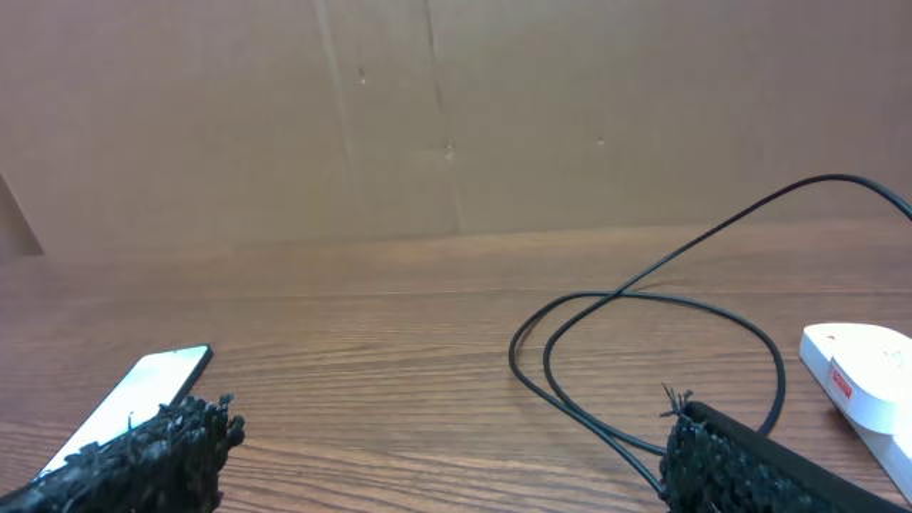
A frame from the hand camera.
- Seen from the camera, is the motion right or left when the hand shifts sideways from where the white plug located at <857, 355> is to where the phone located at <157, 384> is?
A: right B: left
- B
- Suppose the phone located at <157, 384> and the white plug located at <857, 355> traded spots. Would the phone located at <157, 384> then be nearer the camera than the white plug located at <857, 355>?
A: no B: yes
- B
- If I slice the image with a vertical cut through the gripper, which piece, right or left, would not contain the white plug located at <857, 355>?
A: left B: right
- A
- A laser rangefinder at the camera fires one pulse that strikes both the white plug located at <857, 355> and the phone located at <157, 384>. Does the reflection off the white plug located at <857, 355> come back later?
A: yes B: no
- B
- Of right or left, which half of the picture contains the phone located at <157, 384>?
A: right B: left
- B
